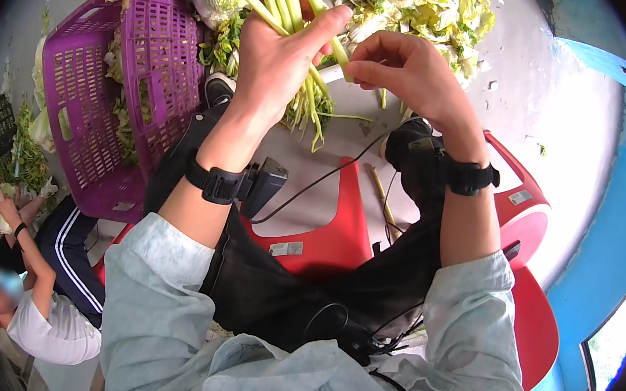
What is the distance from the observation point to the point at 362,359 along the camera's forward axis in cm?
37.1

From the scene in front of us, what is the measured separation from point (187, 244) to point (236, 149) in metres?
0.11

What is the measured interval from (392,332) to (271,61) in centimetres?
46.2

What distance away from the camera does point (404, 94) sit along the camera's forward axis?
19.7 cm

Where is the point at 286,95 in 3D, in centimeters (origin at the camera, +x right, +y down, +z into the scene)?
(-2.2, -8.6, 18.8)

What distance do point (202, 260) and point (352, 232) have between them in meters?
0.37

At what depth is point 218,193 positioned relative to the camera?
0.21 m

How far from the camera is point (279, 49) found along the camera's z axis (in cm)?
16.4

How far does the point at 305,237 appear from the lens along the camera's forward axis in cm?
51.1

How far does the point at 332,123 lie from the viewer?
0.74 meters

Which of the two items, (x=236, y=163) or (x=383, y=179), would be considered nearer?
(x=236, y=163)

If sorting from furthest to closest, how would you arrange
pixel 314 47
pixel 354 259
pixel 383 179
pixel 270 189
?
pixel 383 179
pixel 354 259
pixel 270 189
pixel 314 47

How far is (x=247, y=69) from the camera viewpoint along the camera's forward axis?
17.1cm

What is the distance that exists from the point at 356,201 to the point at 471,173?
0.45 metres

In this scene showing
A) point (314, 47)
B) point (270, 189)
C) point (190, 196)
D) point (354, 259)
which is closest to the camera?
point (314, 47)

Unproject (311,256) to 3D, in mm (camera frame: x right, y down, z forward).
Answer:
(-2, 127, 473)

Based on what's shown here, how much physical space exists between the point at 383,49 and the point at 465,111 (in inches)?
4.39

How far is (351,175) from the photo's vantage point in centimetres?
73.9

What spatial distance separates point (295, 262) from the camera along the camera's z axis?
0.46m

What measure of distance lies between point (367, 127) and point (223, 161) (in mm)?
644

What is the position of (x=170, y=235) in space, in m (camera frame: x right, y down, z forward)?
(-0.147, 0.041, 0.206)

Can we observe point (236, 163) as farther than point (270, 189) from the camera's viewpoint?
No

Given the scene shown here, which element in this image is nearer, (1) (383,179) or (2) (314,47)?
(2) (314,47)
